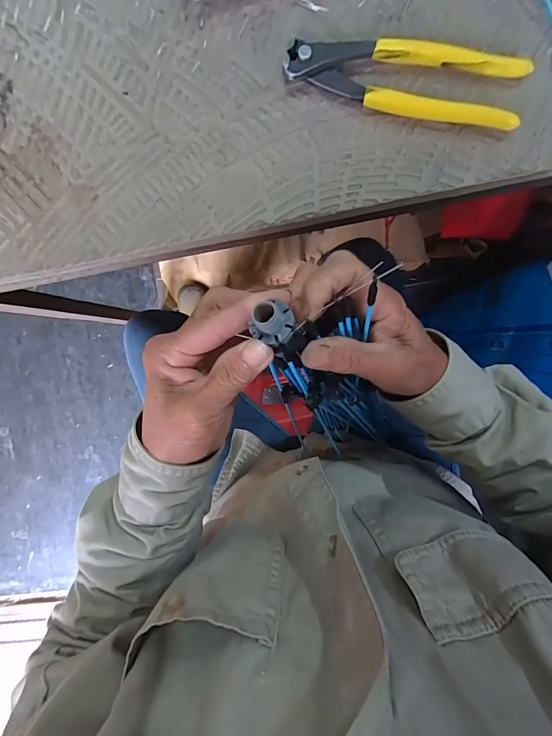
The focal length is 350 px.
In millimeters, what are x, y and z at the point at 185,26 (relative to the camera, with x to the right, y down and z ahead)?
(-69, -261, 267)

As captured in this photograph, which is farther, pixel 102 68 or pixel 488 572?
pixel 102 68

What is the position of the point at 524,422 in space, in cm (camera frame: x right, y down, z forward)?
(17.3, 3.8, 24.7)

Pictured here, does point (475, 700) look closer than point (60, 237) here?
Yes

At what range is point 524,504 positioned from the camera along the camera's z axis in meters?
0.27

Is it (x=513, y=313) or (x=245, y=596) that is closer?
(x=245, y=596)

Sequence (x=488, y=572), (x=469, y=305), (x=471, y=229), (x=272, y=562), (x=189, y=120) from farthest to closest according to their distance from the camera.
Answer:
(x=469, y=305)
(x=471, y=229)
(x=189, y=120)
(x=272, y=562)
(x=488, y=572)

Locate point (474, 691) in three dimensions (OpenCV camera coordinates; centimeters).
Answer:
(8.1, 13.2, 14.7)

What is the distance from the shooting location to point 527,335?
1.950 ft

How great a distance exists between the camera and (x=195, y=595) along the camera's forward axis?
20.0 cm

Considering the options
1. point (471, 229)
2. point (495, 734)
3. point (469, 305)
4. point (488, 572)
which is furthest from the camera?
point (469, 305)

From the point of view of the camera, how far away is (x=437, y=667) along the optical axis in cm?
15.7

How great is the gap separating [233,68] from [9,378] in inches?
45.80

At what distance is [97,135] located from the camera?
0.906ft

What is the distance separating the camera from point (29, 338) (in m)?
1.06

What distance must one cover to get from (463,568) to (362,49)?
1.114 ft

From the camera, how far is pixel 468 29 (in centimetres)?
25.0

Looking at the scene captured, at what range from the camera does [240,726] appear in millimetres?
150

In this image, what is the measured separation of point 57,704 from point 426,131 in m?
0.41

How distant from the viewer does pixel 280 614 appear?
19.6cm

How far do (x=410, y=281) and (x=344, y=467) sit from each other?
0.66m

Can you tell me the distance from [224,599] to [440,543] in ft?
0.43

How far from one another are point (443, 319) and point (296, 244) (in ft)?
1.37
